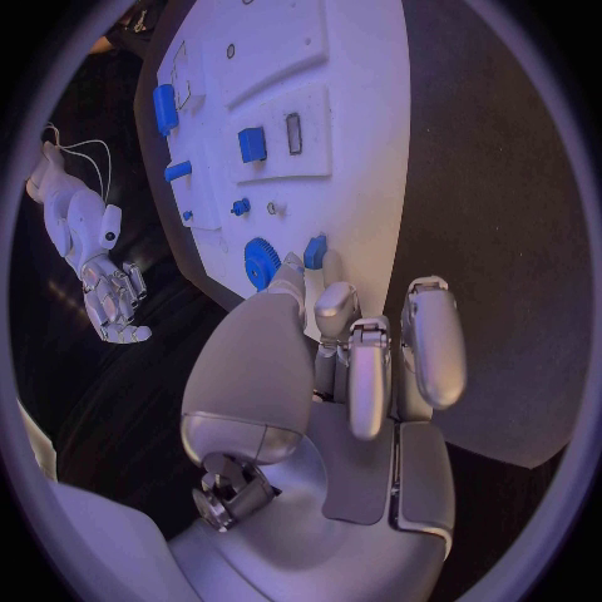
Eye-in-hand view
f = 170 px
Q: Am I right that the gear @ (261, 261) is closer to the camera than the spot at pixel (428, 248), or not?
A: Nope
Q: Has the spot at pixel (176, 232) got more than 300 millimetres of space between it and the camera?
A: Yep
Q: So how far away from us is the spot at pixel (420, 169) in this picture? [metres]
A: 0.084 metres
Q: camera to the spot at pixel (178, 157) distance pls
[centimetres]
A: 20.9 centimetres
